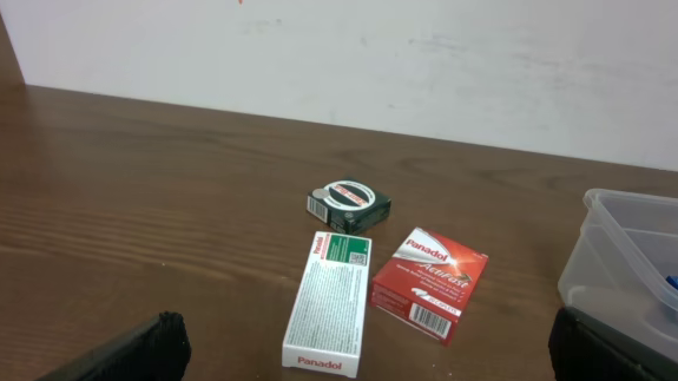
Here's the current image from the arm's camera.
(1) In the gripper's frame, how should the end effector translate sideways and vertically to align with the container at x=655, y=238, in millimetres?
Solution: right 265 millimetres; down 113 millimetres
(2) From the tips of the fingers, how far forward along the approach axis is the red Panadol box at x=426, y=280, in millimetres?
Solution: ~170 millimetres
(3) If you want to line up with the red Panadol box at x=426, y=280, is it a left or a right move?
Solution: right
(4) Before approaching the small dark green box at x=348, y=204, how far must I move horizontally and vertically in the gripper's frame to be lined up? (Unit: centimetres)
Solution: left 1.2 centimetres; down 10.4 centimetres
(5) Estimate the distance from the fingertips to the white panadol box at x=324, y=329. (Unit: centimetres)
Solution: ~17.3 centimetres
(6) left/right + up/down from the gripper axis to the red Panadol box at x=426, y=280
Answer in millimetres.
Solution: right 52 millimetres; down 120 millimetres
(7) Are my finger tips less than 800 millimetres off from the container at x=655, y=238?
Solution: yes
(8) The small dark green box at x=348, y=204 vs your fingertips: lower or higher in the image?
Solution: higher
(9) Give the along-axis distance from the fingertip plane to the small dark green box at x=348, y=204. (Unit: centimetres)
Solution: ~26.8 centimetres
